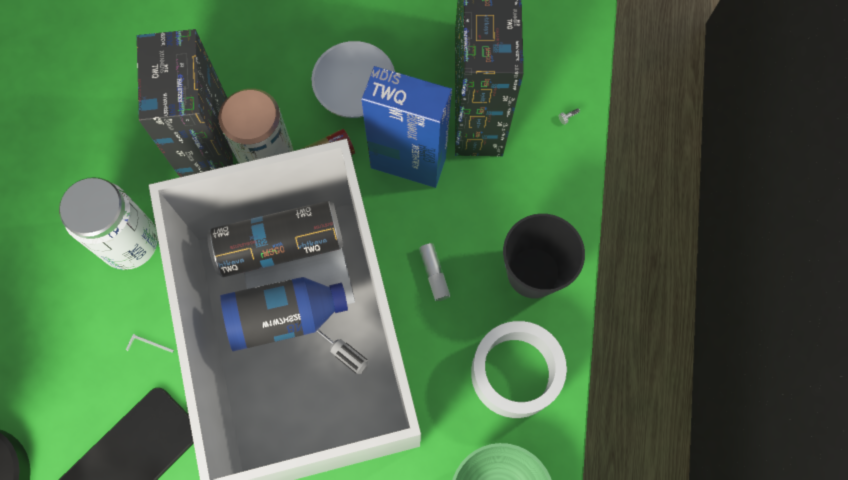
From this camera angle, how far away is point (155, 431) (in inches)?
36.84

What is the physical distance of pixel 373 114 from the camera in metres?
0.886

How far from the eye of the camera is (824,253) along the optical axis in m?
1.128

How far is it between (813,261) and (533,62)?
469 mm

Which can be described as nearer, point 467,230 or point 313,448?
point 313,448

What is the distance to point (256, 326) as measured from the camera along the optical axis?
848 millimetres

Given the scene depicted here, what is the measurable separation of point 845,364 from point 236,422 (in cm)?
72.0

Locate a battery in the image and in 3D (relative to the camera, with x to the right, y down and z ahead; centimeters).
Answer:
[434,272], at (1.2, 3.7, 98.1)

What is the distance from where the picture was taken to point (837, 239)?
109.5 centimetres

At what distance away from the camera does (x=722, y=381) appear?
1.461 meters

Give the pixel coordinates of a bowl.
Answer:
(346, 76)

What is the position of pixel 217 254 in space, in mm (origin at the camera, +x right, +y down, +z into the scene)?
(-210, 15, 872)

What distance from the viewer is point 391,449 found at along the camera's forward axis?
2.853 feet

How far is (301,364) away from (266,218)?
0.180 metres

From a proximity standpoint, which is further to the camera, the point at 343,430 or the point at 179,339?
the point at 343,430

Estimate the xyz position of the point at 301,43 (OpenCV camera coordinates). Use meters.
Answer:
(-0.155, -0.248, 1.086)

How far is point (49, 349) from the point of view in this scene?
3.180 feet

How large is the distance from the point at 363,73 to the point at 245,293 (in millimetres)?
351

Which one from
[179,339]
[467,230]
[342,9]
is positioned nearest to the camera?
[179,339]
